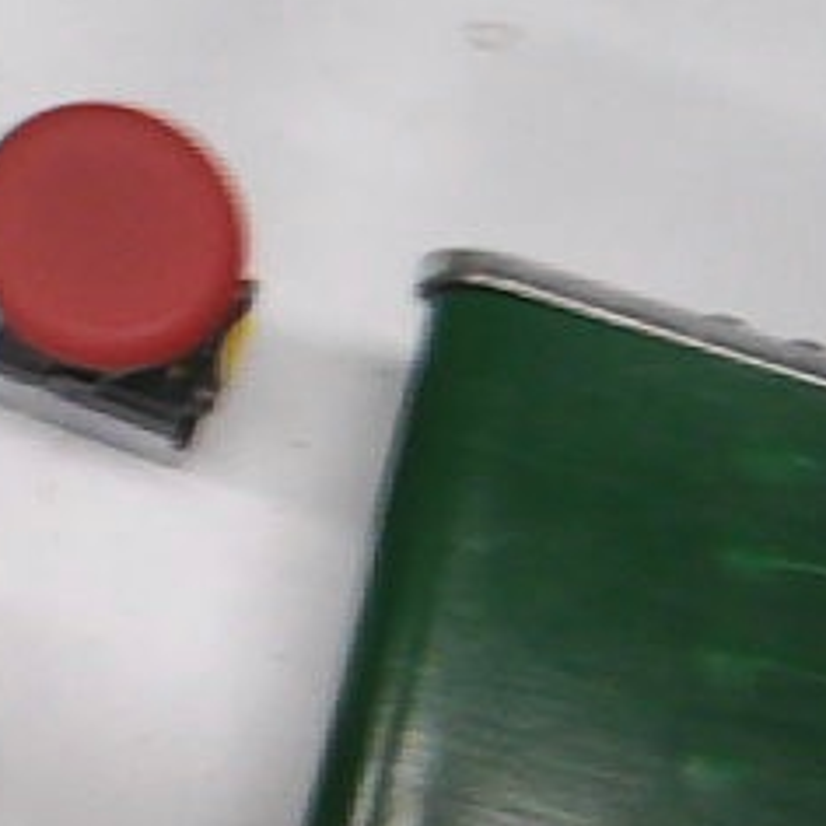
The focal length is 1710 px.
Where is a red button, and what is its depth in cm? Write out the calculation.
Position in the image: (106, 218)
Opposite edges: (105, 106), (105, 369)
Span in pixels = 369 − 106 = 263 px
Physical span ≈ 3.8 cm
Depth = focal length × physical span ÷ span in pixels = 1710 × 3.8 ÷ 263 = 24.7 cm
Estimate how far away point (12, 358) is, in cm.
27.2
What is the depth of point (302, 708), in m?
0.300
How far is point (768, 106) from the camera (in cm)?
34.4
